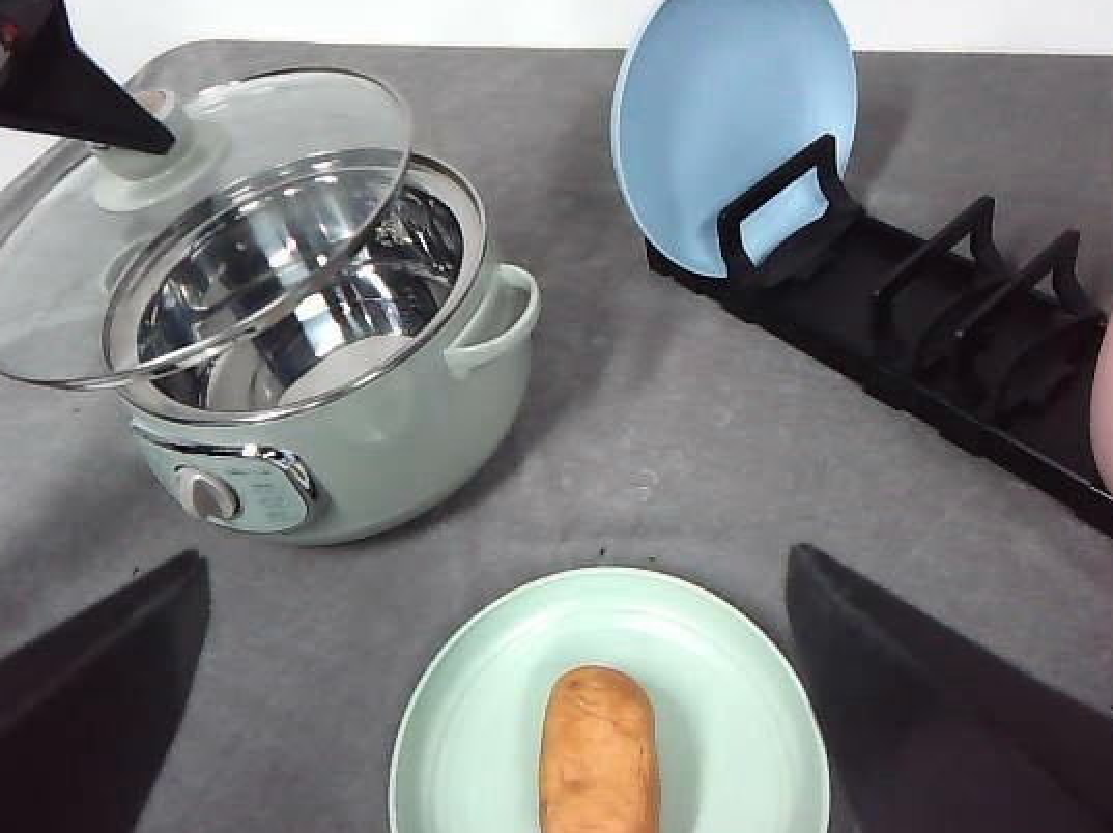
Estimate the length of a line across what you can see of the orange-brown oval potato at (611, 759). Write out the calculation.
True span ≈ 5.0 cm
Opposite edges: (539, 759), (655, 759)
Span in pixels = 655 − 539 = 116 px
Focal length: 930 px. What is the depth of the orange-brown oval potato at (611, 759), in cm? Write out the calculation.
Distance = focal length × true span ÷ span in pixels = 930 × 5.0 ÷ 116 = 40.1 cm
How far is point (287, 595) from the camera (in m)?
0.564
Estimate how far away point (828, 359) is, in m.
0.585
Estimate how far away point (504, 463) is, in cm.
59.4
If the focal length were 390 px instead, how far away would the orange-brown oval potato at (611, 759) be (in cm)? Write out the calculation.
Distance = focal length × true span ÷ span in pixels = 390 × 5.0 ÷ 116 = 16.8 cm
